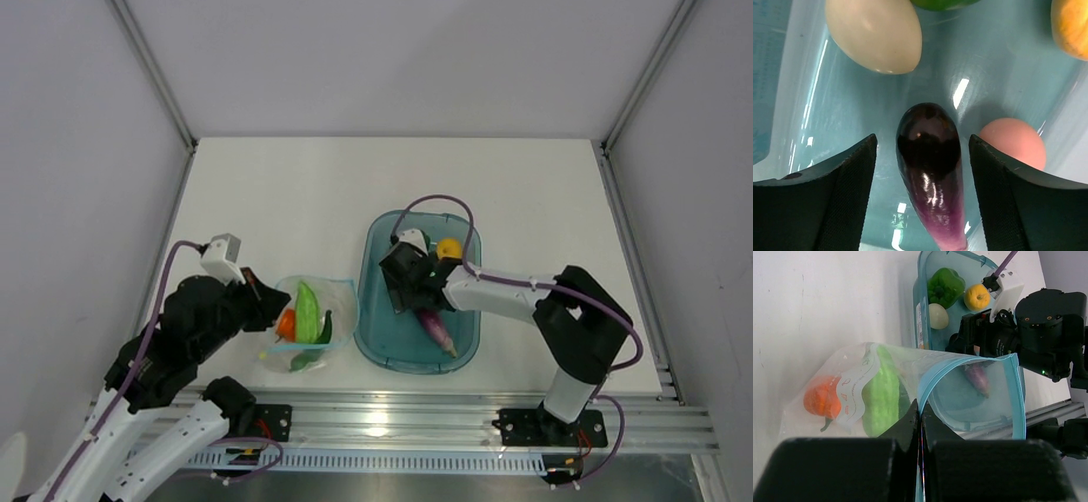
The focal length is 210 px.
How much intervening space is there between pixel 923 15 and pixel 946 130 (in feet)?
0.278

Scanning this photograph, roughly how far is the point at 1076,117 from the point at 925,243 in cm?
19.4

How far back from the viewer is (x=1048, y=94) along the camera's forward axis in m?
0.172

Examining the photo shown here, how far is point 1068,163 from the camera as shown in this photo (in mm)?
197

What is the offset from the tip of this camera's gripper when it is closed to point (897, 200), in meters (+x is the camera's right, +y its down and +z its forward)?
(-0.023, 0.054, 0.049)

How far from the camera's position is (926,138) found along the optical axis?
0.423 ft

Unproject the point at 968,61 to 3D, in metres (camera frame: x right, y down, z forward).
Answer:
(0.035, -0.051, 0.159)

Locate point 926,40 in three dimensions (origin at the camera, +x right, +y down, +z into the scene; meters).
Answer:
(0.003, -0.064, 0.152)

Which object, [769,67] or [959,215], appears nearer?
[769,67]

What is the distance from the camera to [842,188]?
9.0 centimetres

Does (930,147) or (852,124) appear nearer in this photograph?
(930,147)

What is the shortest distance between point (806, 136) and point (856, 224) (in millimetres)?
97

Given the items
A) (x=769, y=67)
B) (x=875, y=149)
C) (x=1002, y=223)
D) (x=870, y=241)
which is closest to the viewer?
(x=1002, y=223)

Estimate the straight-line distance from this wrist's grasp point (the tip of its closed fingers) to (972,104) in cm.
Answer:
5.9

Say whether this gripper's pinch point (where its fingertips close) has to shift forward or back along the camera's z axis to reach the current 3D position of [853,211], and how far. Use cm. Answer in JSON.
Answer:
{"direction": "back", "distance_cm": 4.5}

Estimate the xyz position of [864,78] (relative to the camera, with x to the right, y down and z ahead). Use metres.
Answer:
(-0.045, -0.037, 0.158)

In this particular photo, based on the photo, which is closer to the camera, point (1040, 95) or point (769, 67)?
point (769, 67)

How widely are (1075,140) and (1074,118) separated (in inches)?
0.91

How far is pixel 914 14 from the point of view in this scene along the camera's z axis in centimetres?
11.6

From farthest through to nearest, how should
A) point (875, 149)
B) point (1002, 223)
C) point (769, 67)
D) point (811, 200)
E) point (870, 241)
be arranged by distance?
point (870, 241) → point (875, 149) → point (769, 67) → point (1002, 223) → point (811, 200)

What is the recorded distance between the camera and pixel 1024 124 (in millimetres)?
151

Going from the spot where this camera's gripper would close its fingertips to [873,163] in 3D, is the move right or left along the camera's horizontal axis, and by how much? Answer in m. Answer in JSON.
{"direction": "left", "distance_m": 0.033}

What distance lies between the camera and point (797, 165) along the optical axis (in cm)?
17.6

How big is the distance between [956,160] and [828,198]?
0.084 meters

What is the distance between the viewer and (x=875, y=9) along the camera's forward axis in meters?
0.110

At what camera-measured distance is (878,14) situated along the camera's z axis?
11.1 centimetres

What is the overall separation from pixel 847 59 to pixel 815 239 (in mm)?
122
